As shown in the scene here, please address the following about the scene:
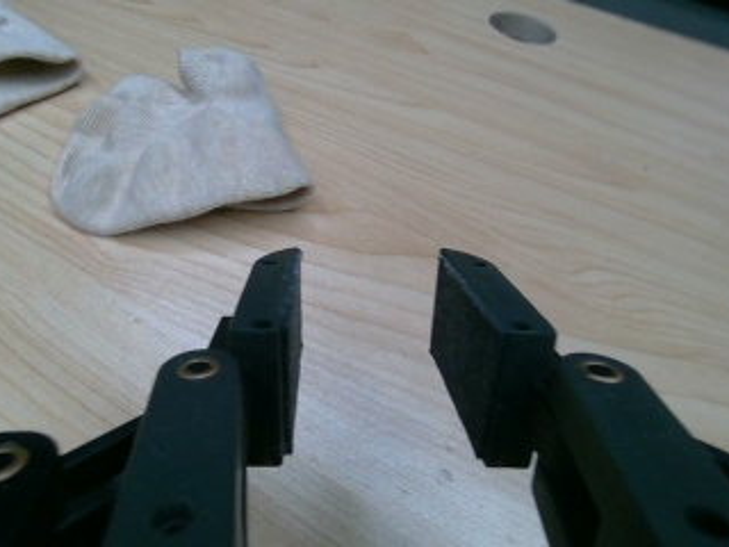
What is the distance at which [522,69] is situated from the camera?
314 millimetres

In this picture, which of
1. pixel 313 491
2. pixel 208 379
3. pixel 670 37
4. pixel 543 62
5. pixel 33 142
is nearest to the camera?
pixel 208 379

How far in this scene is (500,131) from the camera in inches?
10.37

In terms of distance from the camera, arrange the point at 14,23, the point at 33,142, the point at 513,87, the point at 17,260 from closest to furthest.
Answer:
the point at 17,260, the point at 33,142, the point at 14,23, the point at 513,87

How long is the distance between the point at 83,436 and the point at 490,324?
0.114m

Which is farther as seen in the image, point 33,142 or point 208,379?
point 33,142

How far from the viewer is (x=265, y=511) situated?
0.412 ft

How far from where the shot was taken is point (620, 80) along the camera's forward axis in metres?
0.329

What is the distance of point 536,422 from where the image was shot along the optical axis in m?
0.078

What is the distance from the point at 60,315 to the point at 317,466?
0.306 ft

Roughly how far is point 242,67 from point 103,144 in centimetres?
6.9

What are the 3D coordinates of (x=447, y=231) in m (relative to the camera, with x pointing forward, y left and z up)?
(0.206, -0.034, 0.017)

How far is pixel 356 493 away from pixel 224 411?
0.276ft

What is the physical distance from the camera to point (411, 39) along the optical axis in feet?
1.034

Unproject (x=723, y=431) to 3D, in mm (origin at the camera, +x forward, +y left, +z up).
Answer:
(168, -116, -51)

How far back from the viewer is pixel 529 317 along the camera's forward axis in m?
0.079

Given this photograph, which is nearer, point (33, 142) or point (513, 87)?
point (33, 142)

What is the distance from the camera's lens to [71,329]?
147 mm

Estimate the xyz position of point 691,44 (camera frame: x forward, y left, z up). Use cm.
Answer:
(39.1, -24.5, 17.3)

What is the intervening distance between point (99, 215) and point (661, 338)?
0.702 ft

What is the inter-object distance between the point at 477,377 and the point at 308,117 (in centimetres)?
18.9

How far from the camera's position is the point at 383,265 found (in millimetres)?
187

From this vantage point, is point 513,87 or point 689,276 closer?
point 689,276
